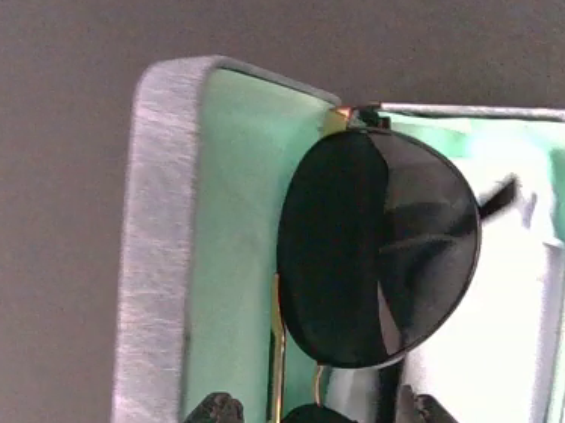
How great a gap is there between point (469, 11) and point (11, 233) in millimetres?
213

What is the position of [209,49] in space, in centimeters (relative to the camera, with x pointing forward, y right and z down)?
(20.5, -2.5, -5.5)

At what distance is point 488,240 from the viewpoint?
0.507ft

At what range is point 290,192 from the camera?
0.139 meters

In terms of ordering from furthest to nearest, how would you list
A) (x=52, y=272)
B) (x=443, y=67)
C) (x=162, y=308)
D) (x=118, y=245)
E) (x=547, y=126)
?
1. (x=52, y=272)
2. (x=118, y=245)
3. (x=443, y=67)
4. (x=547, y=126)
5. (x=162, y=308)

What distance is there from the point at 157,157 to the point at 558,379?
4.40 inches

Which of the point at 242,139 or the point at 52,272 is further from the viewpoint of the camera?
the point at 52,272

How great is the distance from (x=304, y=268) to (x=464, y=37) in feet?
0.255

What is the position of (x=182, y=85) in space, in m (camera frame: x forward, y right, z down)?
(0.108, -0.018, -0.023)

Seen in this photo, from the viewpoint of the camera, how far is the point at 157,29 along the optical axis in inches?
8.56

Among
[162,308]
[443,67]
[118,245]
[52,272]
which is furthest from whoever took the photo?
[52,272]

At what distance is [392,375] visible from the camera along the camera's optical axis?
16.7 centimetres

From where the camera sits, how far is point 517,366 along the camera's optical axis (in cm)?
15.1

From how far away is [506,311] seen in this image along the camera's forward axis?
15.1 cm

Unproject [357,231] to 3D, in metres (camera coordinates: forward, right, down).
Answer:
(0.135, 0.017, 0.005)

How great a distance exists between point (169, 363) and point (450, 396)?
0.284ft

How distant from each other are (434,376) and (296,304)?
0.169 ft

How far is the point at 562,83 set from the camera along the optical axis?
0.146 metres

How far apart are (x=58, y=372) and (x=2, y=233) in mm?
68

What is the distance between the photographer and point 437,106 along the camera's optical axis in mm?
150

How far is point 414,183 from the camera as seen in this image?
0.133m

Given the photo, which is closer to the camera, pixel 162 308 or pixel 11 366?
pixel 162 308

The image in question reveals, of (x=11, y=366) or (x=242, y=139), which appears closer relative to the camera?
(x=242, y=139)
